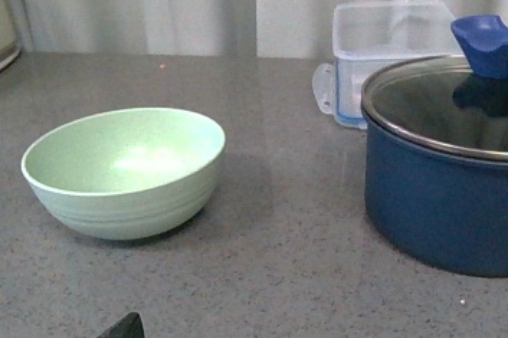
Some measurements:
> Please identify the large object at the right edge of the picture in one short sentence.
It is a cooking pot with a glass lid.
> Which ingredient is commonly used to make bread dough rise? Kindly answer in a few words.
Yeast
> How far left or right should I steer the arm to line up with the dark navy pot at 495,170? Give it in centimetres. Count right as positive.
8.3
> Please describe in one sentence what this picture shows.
The picture shows a bowl, a lidded pot and a clear plastic container resting on a speckled grey countertop.
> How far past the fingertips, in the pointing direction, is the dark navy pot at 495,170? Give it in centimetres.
19.7
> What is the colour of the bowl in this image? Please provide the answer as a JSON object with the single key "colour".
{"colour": "pale green"}
